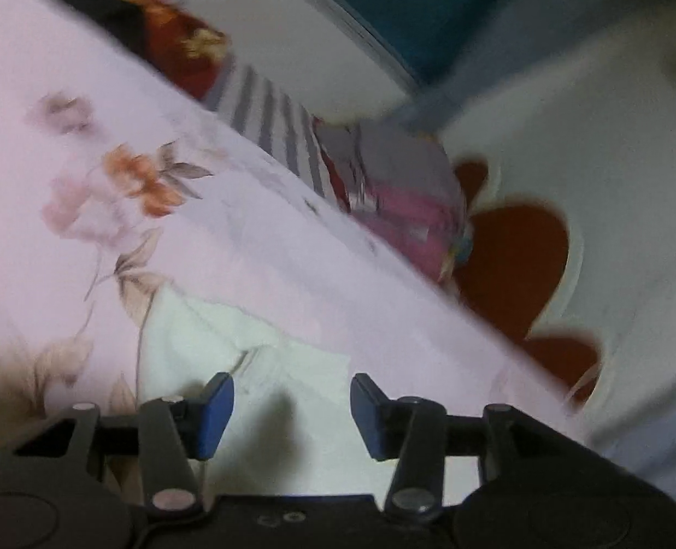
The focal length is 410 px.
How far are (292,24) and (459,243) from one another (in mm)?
1152

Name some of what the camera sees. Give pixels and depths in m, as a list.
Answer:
- small white fluffy garment (272, 397): 0.219 m
- pink flowered bed sheet (4, 162): 0.144 m

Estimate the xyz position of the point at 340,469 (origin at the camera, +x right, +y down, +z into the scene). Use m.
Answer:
(0.004, 0.119, 0.228)

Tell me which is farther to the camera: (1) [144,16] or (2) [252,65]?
(2) [252,65]

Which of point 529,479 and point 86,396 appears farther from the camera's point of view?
point 86,396

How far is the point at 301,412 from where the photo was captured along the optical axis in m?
0.231

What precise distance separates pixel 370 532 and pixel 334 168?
145.3cm

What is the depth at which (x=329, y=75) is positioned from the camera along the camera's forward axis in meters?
1.686

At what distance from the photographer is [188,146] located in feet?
0.929

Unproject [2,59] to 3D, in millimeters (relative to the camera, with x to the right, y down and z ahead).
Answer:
(-207, -142, 163)

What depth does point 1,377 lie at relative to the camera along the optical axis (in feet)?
0.357

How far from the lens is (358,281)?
0.389 metres

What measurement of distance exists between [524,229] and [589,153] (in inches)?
20.68

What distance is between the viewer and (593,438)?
1.034 meters

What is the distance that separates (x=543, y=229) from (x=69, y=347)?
1.669m

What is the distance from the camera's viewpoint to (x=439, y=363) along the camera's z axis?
440 mm

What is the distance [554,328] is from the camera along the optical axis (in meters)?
1.291

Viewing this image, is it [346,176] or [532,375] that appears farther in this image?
[346,176]
